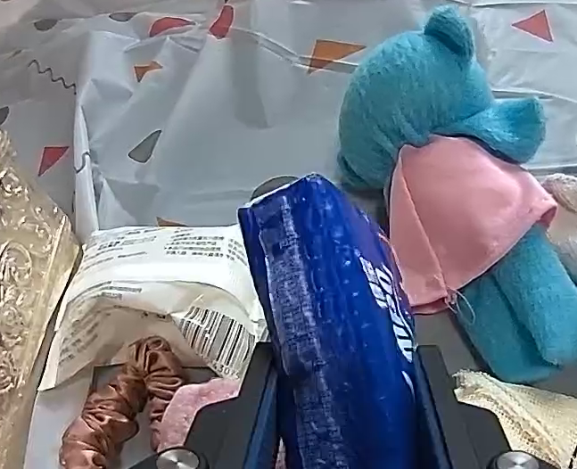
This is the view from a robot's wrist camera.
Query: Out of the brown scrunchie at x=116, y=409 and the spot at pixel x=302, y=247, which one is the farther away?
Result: The brown scrunchie at x=116, y=409
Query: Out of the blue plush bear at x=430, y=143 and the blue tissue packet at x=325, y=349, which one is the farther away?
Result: The blue plush bear
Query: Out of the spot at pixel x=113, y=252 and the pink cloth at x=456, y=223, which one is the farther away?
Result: The spot at pixel x=113, y=252
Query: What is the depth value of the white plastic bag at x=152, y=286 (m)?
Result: 0.201 m
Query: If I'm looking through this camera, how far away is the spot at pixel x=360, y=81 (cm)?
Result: 21.7 cm
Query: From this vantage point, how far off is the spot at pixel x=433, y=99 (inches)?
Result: 7.8 in
